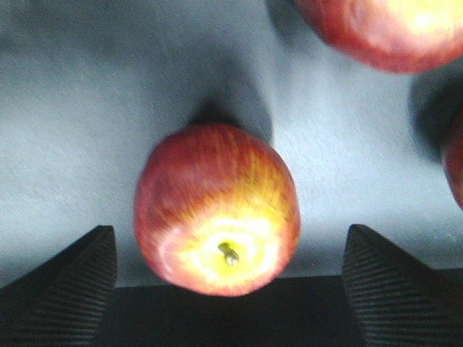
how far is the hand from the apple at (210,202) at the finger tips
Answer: 0.9in
